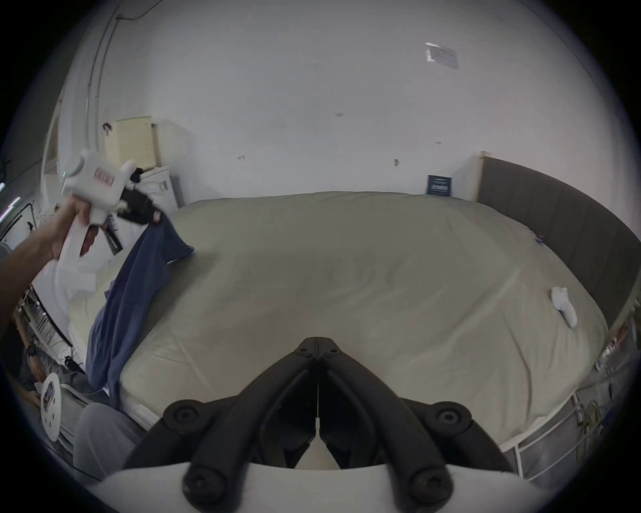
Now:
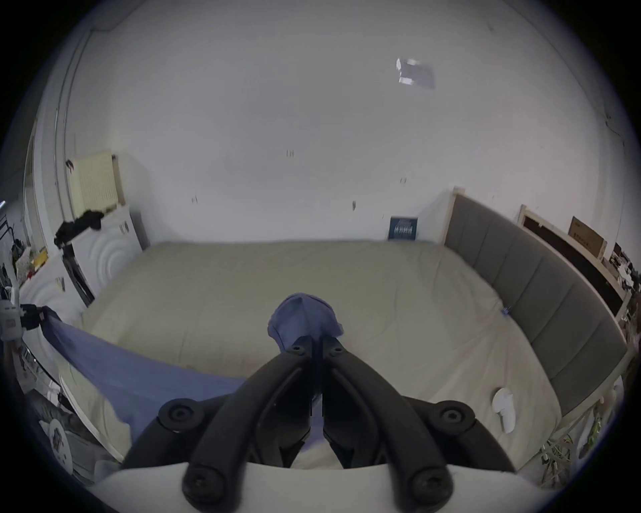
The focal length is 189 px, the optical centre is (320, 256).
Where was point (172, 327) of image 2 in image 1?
[227, 245]
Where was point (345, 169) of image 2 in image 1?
[387, 129]
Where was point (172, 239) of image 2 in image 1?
[212, 198]
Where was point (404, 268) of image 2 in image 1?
[447, 209]
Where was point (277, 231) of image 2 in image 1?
[323, 184]
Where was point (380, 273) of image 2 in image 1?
[428, 210]
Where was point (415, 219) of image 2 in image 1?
[449, 179]
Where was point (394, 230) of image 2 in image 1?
[432, 187]
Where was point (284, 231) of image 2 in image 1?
[329, 184]
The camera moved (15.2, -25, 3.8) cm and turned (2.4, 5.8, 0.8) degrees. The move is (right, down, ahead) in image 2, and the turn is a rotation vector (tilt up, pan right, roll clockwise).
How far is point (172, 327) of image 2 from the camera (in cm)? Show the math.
Match in image 1: (227, 245)
Lens distortion: too large to triangulate
Estimated depth ~ 49.0 cm
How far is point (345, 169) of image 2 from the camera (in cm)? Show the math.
Match in image 1: (387, 129)
Lens distortion: too large to triangulate
Estimated depth ~ 92.3 cm
